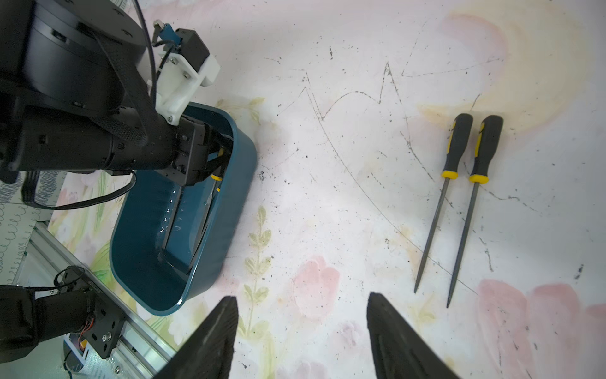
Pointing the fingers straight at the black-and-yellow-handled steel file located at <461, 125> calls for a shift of 6.2 inches right and 1.7 inches up.
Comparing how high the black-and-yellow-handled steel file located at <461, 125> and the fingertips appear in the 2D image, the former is higher.
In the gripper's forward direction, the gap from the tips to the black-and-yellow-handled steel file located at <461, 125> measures 5.9 inches.
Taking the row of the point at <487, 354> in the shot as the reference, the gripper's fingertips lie above it.
